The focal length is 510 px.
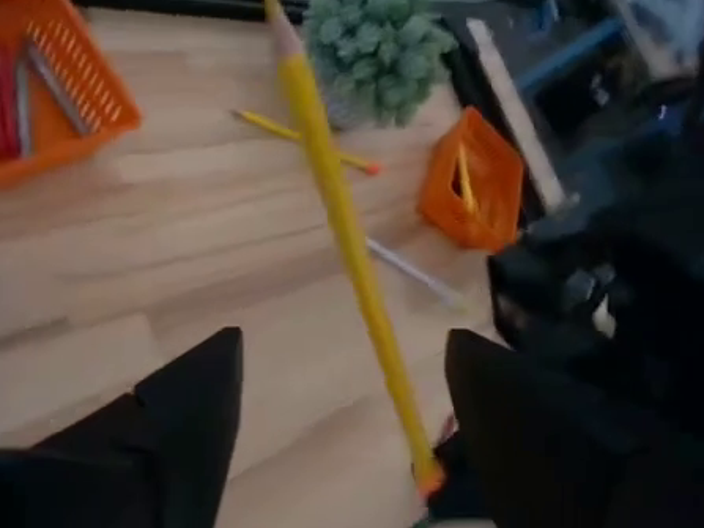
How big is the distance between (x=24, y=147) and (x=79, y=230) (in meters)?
0.065

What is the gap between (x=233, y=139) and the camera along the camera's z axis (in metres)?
0.453

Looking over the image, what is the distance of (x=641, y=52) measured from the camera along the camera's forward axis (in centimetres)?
196.7

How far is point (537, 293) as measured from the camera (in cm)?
23.0

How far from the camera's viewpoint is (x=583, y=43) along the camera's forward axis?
226.4 cm

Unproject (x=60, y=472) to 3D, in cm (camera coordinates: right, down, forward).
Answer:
(-2.3, 1.7, 3.8)

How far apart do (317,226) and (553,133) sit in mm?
2809

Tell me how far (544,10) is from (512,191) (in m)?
3.280

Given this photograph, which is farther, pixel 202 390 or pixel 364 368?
pixel 364 368

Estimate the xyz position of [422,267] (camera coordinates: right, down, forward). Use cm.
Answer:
(7.7, 0.3, 57.2)

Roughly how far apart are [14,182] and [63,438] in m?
0.330

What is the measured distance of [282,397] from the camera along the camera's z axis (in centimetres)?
40.7

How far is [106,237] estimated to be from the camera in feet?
1.147

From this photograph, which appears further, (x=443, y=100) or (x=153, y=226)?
(x=443, y=100)

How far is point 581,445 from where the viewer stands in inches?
2.57

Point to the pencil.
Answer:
[342,238]

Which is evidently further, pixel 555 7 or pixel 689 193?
pixel 555 7

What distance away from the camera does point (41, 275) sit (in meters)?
0.315
